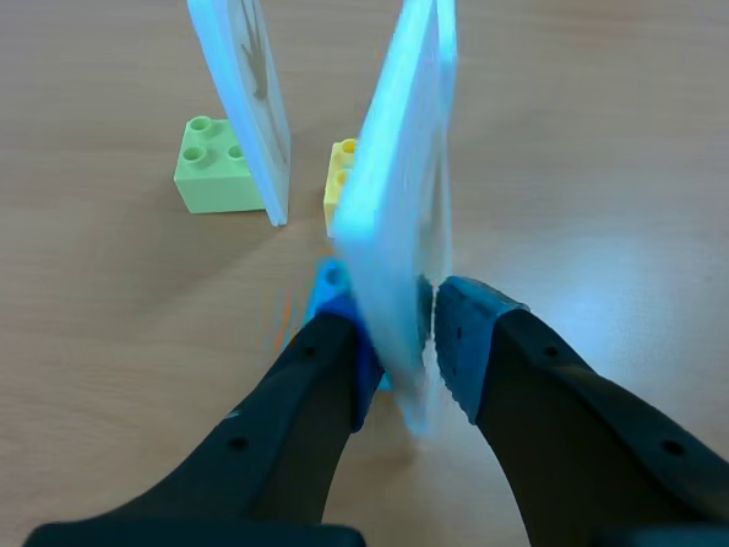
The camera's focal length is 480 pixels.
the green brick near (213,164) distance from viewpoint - 17.4 centimetres
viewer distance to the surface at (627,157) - 20.8 centimetres
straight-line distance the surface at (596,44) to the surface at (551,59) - 3.1 centimetres
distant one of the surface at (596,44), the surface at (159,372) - the surface at (596,44)
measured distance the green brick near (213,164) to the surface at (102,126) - 7.9 centimetres
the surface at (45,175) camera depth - 19.9 centimetres
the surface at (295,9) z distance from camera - 26.9 centimetres
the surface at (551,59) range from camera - 24.7 centimetres
